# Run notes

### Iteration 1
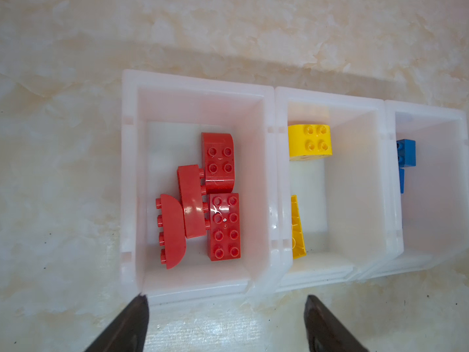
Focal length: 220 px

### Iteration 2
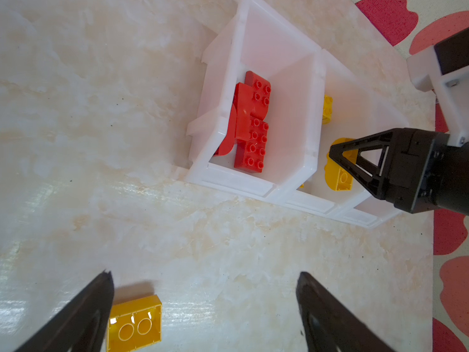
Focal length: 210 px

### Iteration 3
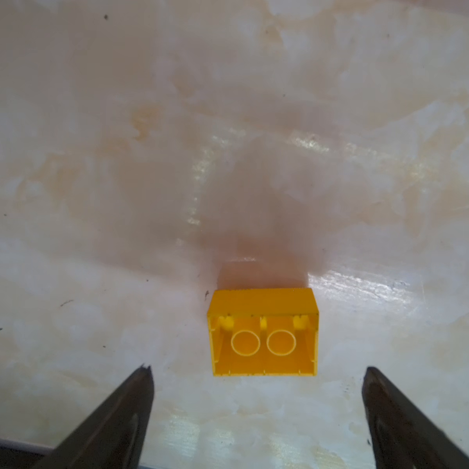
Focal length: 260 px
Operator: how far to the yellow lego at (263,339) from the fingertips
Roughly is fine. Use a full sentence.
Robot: Distance from the claw tips to the yellow lego at (263,339) is estimated at 24 millimetres.
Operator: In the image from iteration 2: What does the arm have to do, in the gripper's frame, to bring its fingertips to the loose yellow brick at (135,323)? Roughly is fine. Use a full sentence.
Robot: I can touch the loose yellow brick at (135,323) with my fingertips by moving 61 millimetres to the left, 121 millimetres down and 49 millimetres forward.
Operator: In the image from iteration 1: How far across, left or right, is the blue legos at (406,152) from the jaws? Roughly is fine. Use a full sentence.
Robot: The off-center distance of the blue legos at (406,152) from the gripper centerline is 235 millimetres to the right.
